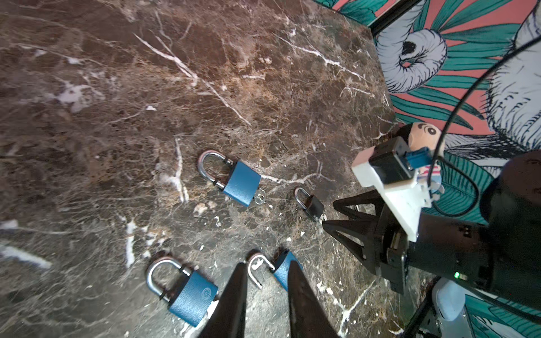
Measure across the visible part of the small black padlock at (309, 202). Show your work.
Real span: about 5.7 cm
Edge pixels: (296, 188), (321, 215)
Span in pixels = sqrt((321 - 296)^2 + (215 - 188)^2) = 37 px
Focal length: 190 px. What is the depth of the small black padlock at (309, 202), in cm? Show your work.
Distance = focal length * real span / span in pixels = 190 * 5.7 / 37 = 29.3 cm
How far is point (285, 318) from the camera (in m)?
0.25
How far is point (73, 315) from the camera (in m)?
0.16
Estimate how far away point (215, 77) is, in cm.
26.9
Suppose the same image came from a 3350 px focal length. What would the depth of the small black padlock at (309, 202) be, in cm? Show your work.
Distance = focal length * real span / span in pixels = 3350 * 5.7 / 37 = 516.1 cm
